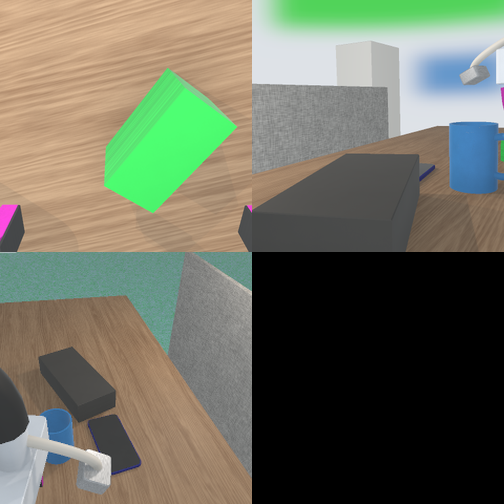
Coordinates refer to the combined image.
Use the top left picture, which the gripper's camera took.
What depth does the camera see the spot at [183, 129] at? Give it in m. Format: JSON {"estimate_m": 0.130}
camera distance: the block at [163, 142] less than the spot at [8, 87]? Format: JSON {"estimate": true}
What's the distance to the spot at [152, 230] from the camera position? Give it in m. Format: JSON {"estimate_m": 0.213}
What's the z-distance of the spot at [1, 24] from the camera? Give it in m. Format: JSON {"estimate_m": 0.146}
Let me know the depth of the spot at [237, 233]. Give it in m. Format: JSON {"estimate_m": 0.218}
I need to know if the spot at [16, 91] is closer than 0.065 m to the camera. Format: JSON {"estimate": false}
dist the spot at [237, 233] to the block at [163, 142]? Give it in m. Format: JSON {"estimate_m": 0.137}
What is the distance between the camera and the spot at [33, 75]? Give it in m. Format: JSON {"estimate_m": 0.158}
